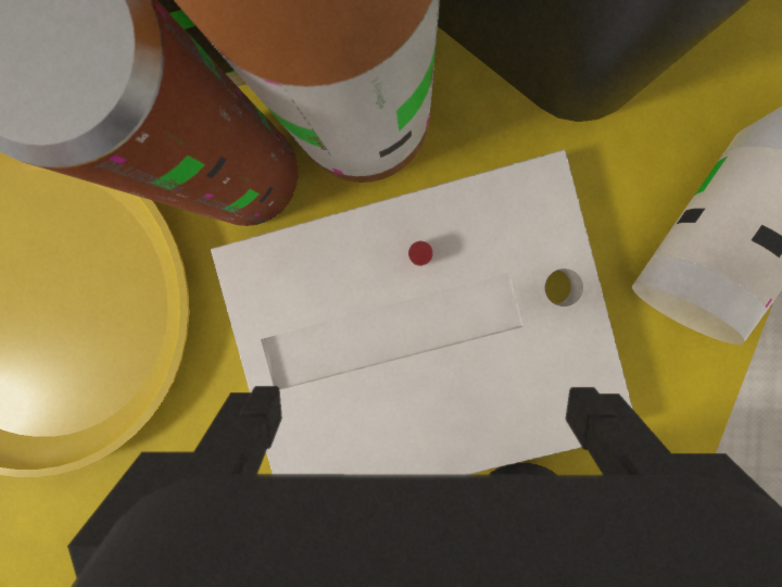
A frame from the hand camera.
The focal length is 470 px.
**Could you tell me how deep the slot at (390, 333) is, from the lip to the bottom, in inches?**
0.2

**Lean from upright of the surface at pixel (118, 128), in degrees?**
45

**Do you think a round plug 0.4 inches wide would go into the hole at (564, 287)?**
yep

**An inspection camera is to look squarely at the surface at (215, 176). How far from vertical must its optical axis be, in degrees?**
90

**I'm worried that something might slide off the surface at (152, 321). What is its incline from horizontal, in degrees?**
0

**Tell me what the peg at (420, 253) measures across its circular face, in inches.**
0.4

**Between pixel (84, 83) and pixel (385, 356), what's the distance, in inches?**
6.2

